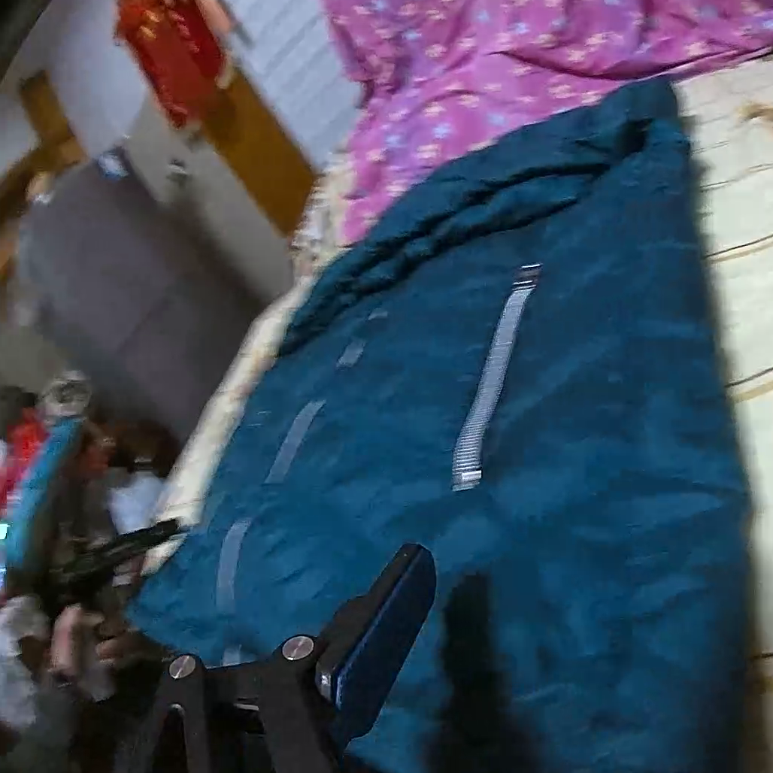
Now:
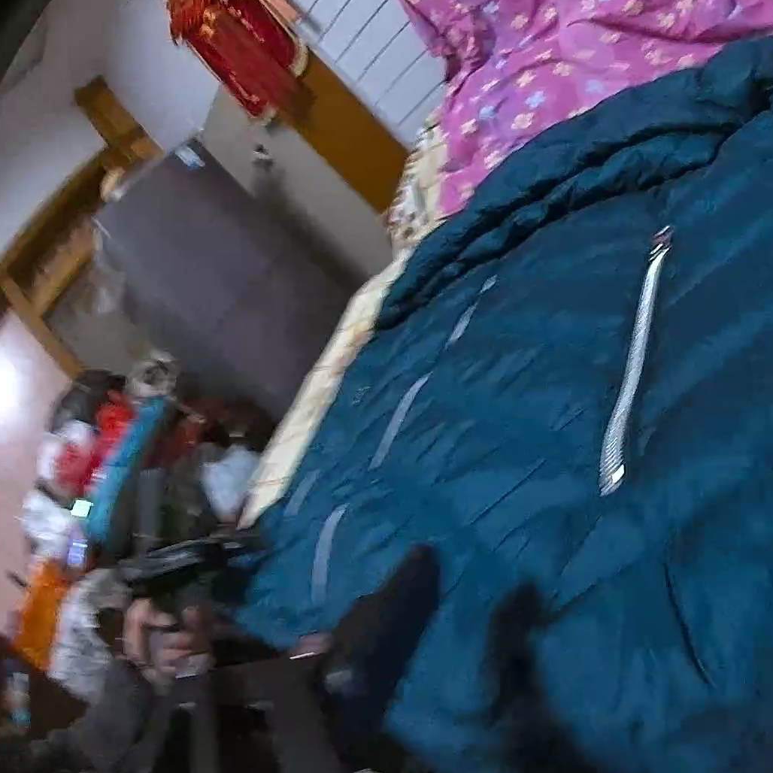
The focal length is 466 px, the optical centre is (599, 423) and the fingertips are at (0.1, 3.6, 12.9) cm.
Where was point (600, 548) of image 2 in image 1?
[457, 537]
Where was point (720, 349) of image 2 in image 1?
[564, 369]
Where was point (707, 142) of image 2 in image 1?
[578, 182]
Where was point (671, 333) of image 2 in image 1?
[525, 356]
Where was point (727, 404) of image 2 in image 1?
[568, 415]
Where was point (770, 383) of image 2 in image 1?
[603, 398]
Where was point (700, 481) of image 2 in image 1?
[544, 479]
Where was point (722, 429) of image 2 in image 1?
[563, 436]
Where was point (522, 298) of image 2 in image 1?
[405, 325]
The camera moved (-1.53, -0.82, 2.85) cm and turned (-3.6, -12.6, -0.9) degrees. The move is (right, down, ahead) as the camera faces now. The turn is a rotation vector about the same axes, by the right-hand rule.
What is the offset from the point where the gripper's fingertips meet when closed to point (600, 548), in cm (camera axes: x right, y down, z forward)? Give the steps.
Same point in image 1: (457, 537)
Lens distortion: too large to triangulate
Estimated depth ≈ 11.8 cm
Right of the camera = (x - centre x) * depth / focal length = (600 - 599) * 11.8 / 466 = 0.0 cm
Down from the camera = (y - centre y) * depth / focal length = (548 - 423) * 11.8 / 466 = 3.2 cm
From the fingertips = (right, down, depth) - fingertips = (0.0, 3.2, 11.8) - (0.1, 3.6, 12.9) = (-0.1, -0.4, -1.1) cm
Between the fingers? yes
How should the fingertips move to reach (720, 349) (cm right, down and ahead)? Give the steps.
Same point in image 1: (564, 369)
Lens distortion: too large to triangulate
Estimated depth ≈ 14.5 cm
Right of the camera ≈ 3.9 cm
Down from the camera ≈ -2.4 cm
From the fingertips = (right, down, depth) - fingertips = (3.9, -2.4, 14.5) - (0.1, 3.6, 12.9) = (3.8, -6.0, 1.6) cm
Between the fingers? no
